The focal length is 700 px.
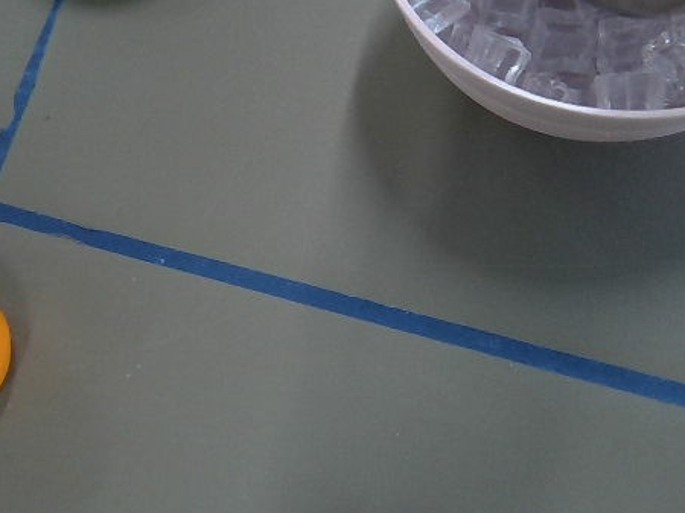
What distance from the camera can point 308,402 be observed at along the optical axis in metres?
0.335

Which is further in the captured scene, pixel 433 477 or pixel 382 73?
pixel 382 73

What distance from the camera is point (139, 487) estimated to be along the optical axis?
339 mm

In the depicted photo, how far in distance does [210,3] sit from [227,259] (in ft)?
0.483

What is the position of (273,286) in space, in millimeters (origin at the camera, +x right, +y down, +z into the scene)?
(-34, 15, 350)

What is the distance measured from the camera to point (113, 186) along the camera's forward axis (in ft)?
1.230

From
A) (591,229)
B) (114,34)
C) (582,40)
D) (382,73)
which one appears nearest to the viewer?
(582,40)

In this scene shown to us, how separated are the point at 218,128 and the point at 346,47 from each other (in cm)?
8.0

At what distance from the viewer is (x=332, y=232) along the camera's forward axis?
1.152 feet

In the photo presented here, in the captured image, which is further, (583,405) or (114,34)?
(114,34)

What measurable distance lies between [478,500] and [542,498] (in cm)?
2.8

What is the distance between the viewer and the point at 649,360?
316 millimetres

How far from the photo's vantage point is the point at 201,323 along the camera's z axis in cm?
35.1

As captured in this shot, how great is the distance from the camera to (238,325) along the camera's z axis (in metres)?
0.348

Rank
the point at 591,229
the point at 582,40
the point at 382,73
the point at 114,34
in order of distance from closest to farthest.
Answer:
the point at 582,40 → the point at 591,229 → the point at 382,73 → the point at 114,34

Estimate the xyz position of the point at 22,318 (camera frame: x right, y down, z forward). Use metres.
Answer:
(-0.165, 0.032, 0.367)

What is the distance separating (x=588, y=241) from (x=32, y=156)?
0.967ft

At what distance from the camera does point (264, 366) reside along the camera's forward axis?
1.122 feet

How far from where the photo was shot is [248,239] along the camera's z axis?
357 millimetres

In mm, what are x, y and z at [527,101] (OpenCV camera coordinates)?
(69, -58, 262)

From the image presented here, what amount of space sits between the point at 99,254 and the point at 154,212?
0.118 ft

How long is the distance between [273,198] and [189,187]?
0.150 ft

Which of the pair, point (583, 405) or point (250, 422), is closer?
point (583, 405)
